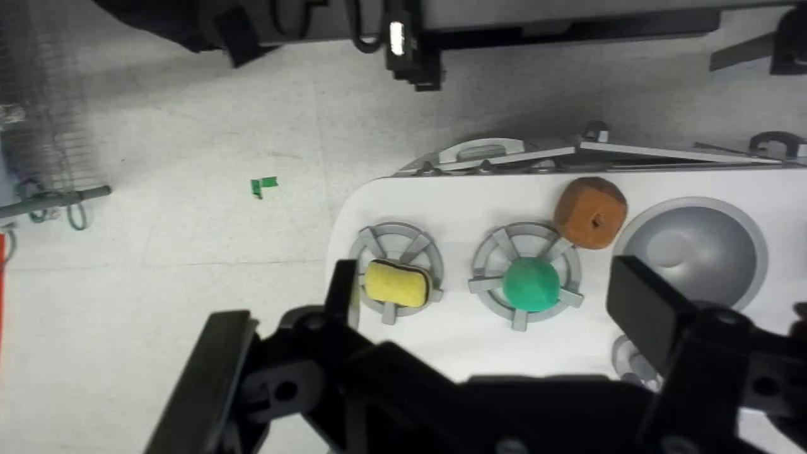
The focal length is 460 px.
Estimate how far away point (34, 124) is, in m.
1.25
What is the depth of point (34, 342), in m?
1.55
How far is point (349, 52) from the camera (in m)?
1.09
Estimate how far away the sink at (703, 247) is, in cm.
51.6
